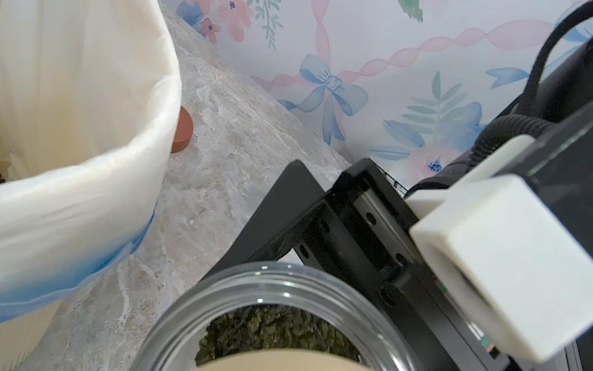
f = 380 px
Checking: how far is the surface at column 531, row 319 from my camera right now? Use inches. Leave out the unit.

2.9

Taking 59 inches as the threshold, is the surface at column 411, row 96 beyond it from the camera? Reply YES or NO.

NO

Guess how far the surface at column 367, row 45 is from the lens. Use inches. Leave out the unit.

26.1

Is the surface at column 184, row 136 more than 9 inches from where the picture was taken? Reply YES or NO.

YES

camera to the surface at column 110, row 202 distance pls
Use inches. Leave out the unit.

5.2

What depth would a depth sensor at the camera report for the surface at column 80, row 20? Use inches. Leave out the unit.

8.7

